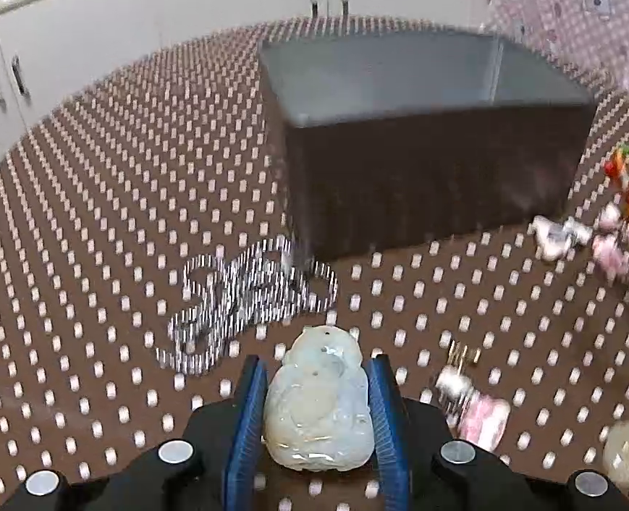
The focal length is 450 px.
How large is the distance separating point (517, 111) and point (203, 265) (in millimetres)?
144

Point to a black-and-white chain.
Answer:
(242,296)

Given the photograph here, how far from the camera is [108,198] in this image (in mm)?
228

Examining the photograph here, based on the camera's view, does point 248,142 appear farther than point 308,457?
Yes

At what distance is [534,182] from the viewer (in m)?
0.18

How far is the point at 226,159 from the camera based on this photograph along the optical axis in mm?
248

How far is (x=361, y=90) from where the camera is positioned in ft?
0.69

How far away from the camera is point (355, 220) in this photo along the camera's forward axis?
6.89 inches

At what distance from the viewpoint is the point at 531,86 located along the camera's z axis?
0.21m

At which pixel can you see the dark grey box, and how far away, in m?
[423, 150], 0.159 m

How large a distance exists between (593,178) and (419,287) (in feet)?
0.50

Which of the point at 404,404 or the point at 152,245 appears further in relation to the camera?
the point at 152,245

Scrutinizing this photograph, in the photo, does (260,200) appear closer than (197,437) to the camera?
No

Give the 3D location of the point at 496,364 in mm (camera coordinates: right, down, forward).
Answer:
(66, 39, 149)

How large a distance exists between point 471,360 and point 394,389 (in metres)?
0.06

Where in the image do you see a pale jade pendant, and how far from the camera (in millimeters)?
[318, 410], 111 millimeters

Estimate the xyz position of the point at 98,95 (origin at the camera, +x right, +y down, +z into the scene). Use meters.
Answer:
(-0.184, -0.136, 0.334)

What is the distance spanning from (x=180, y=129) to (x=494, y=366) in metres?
0.23

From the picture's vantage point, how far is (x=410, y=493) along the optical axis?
0.07m

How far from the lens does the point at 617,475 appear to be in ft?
0.37
